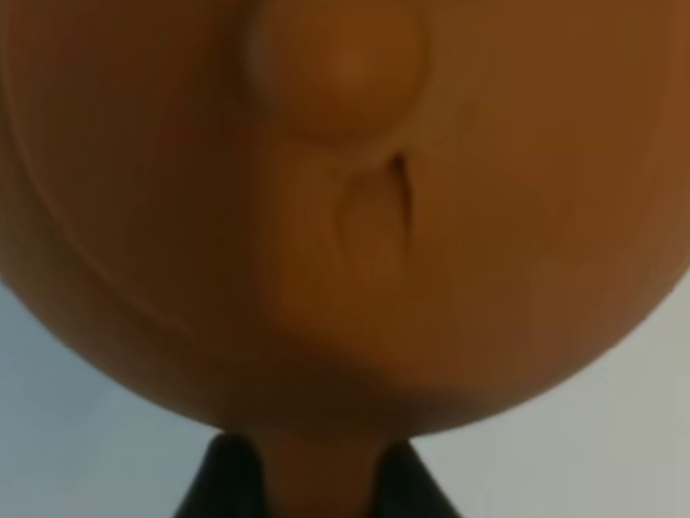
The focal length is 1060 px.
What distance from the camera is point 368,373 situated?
94 mm

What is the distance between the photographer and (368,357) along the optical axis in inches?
3.66

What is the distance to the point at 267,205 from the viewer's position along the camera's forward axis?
0.283ft

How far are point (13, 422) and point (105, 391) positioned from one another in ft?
0.079

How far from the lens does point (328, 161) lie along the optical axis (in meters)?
0.085

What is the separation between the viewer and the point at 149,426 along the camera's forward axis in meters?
0.236

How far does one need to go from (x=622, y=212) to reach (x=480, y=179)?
0.53 inches

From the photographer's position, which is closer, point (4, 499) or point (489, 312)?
point (489, 312)

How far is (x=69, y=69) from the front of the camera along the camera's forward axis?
8.5 centimetres

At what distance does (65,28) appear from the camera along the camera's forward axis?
8.4 centimetres

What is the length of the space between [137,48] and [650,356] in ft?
0.505

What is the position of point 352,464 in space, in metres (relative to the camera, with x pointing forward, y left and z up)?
(0.100, -0.001, -0.019)

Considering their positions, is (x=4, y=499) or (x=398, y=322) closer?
(x=398, y=322)

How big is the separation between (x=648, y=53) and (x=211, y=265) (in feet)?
0.131

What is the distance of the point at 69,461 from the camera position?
0.240 m

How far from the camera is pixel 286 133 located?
8.4 centimetres

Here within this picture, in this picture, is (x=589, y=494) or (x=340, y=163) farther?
(x=589, y=494)

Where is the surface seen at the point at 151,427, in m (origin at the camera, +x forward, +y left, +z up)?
(0.236, 0.043, -0.037)

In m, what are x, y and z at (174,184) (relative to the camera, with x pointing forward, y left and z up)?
(0.087, 0.014, 0.006)

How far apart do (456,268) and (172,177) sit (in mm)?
25
